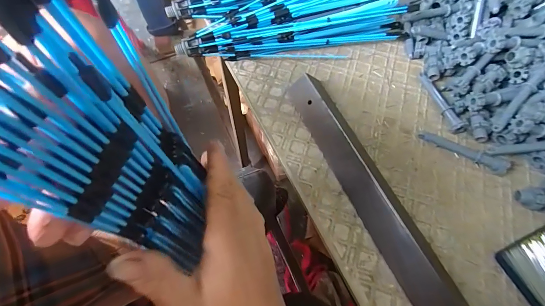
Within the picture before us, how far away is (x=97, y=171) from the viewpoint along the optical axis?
12.3 cm

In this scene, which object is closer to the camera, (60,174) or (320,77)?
(60,174)

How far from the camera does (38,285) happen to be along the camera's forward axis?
17.3 cm

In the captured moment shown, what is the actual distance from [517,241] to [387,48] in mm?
288

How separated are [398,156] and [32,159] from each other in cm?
33.4

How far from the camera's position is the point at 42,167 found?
104mm

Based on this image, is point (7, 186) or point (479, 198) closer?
point (7, 186)

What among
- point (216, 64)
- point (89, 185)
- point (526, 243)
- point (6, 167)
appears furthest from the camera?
point (216, 64)

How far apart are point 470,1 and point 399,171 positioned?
271 mm

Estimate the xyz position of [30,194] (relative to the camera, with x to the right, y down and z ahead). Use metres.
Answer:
(-0.089, 0.015, 0.104)

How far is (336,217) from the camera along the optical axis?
0.998 feet

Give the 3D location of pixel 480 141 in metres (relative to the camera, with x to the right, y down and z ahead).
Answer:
(0.247, -0.014, 0.339)

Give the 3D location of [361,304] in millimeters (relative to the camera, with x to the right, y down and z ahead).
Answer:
(83, 141, 265)

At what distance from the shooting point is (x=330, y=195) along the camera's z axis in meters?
0.314

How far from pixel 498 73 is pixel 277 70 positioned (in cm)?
27.3

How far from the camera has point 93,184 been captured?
12.3 cm

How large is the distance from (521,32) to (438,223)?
256 mm

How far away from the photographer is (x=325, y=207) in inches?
12.13

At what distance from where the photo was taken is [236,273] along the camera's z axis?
175mm

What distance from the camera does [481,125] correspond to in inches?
13.18

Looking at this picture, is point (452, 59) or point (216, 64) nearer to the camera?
point (452, 59)

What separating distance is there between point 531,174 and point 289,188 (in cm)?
80.4

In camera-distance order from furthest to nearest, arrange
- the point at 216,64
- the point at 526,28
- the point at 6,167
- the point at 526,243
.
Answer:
the point at 216,64
the point at 526,28
the point at 526,243
the point at 6,167
